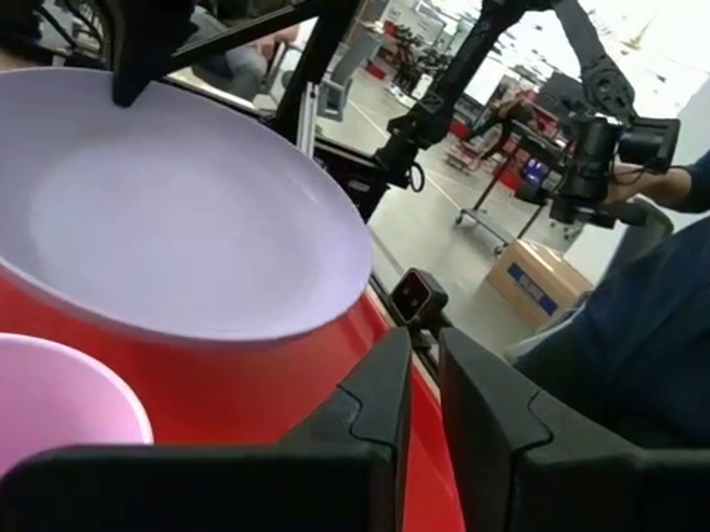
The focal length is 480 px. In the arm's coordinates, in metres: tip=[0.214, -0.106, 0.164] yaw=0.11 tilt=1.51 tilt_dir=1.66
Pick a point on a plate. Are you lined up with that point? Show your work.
Plate: pixel (132, 207)
Going straight down, the gripper lands: below the image
Offset right in the image ≈ -0.144 m
Offset up in the image ≈ 0.204 m
Image right, in the arm's axes = (cos(yaw), sin(yaw)) = (cos(0.11), sin(0.11)) = (0.994, 0.110)
Image up, in the arm's axes = (-sin(yaw), cos(yaw)) = (-0.110, 0.994)
Move = offset right · image right + offset up · image up = -0.144 · (0.994, 0.110) + 0.204 · (-0.110, 0.994) = (-0.166, 0.187) m
Target = tip + move = (0.214, -0.106) + (-0.166, 0.187) = (0.048, 0.081) m
Distance to move = √((-0.166)² + 0.187²) = 0.250 m
Lined up (within 0.02 m)? 0.250 ≥ 0.02, so no
